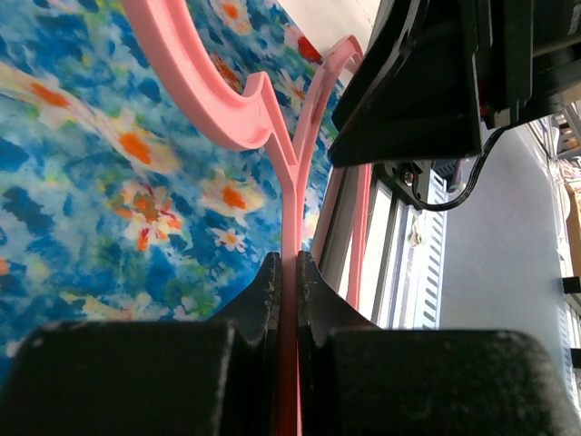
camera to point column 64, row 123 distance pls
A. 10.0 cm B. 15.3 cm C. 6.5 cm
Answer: B.
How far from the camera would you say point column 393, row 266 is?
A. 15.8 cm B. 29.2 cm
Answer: B.
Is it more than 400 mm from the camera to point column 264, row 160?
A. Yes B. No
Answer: B.
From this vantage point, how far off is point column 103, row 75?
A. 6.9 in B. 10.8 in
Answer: A.
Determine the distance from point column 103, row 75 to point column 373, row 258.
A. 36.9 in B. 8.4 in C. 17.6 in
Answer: B.
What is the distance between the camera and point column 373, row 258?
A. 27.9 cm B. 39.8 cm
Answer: A.
